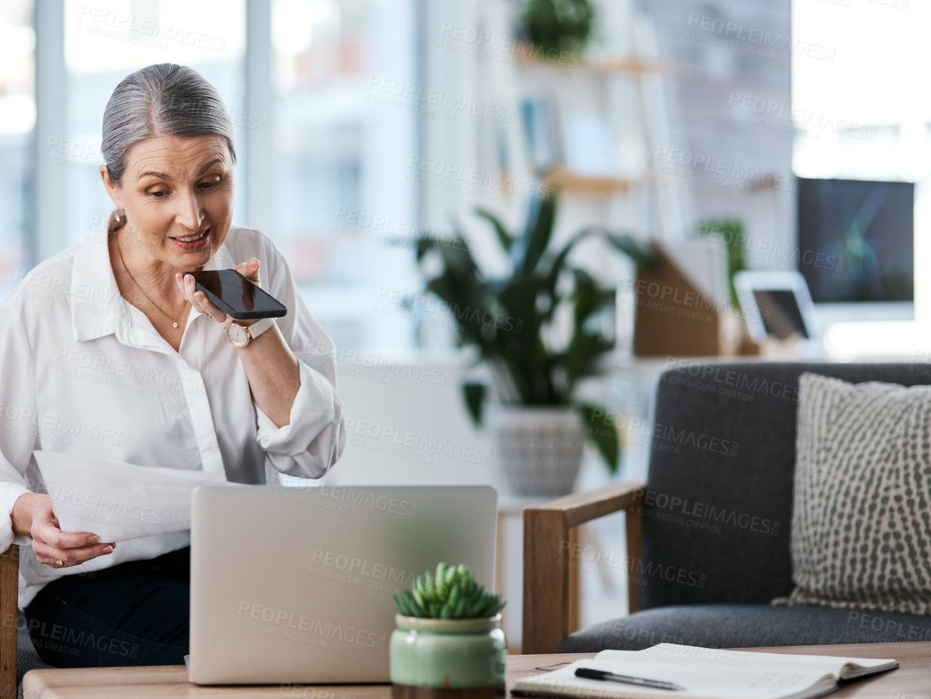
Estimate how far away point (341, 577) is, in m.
2.656
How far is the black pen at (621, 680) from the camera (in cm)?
265.0
